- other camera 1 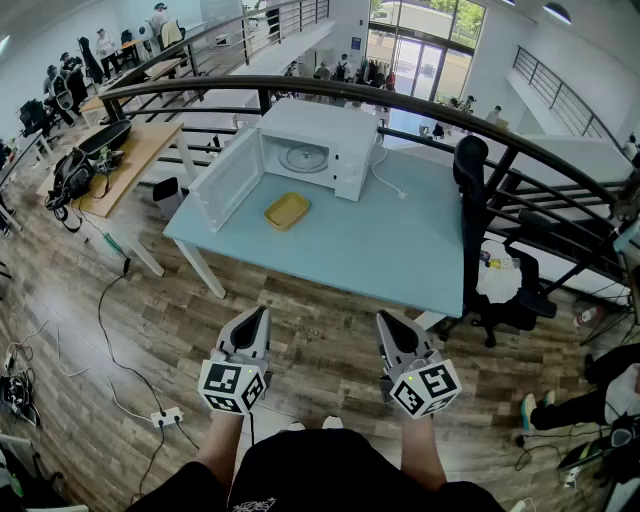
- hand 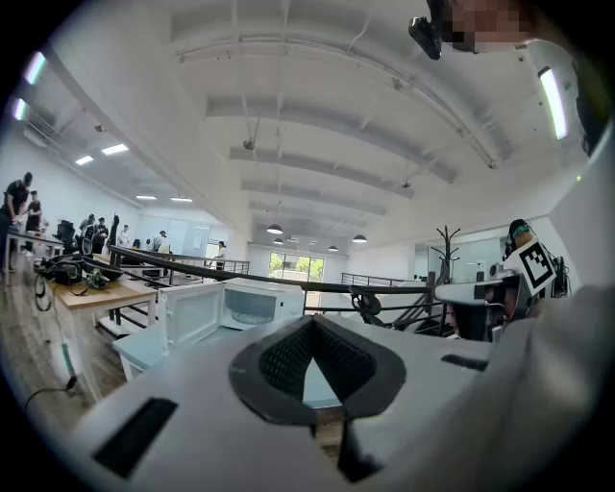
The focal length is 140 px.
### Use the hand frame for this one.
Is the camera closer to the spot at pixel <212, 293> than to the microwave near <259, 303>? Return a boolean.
True

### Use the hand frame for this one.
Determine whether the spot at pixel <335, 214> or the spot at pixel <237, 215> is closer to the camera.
spot at pixel <237, 215>

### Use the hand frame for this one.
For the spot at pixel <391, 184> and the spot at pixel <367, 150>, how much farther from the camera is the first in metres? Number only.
1.09

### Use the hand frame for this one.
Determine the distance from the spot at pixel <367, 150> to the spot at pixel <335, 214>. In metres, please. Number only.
3.28

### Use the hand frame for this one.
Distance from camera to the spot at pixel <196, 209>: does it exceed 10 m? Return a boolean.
False

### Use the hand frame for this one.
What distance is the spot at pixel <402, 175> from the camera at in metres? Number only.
3.35

